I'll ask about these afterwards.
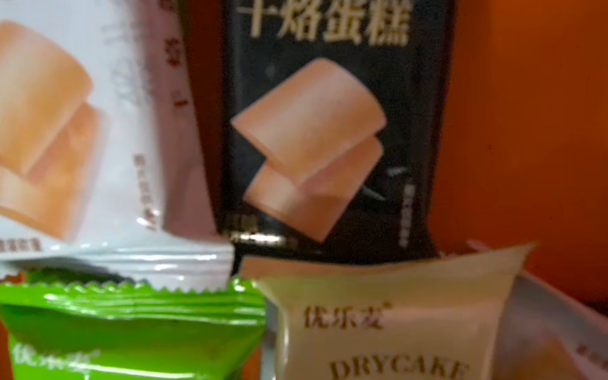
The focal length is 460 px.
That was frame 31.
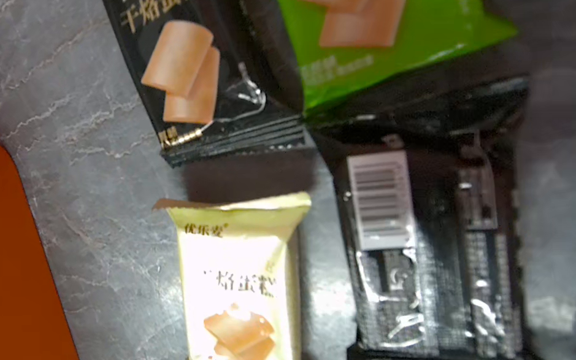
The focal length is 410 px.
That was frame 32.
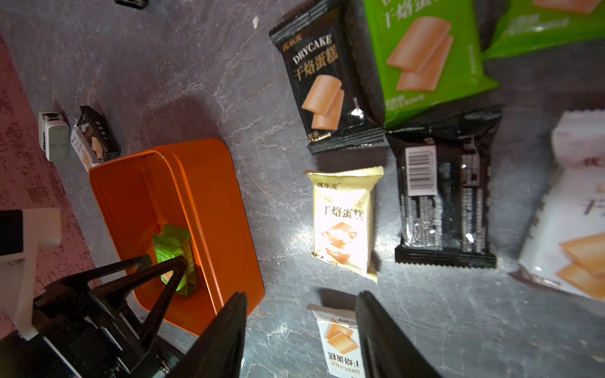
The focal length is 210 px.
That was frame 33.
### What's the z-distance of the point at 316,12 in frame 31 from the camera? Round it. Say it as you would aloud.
Nine centimetres

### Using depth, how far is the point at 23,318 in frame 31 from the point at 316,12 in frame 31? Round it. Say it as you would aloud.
Eight centimetres

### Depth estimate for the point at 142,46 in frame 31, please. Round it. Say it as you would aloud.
Eight centimetres

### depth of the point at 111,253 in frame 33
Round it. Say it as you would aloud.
Forty-eight centimetres

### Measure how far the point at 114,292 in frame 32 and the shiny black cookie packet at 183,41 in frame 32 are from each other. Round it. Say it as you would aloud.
Twelve centimetres

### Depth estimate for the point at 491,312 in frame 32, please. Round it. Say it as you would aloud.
Thirteen centimetres

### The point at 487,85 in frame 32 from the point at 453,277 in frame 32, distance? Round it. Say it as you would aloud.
Five centimetres

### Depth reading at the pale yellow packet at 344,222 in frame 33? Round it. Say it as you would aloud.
Fifteen centimetres

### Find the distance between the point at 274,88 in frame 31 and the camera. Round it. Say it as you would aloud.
Nine centimetres

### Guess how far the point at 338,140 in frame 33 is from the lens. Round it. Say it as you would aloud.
Fifteen centimetres

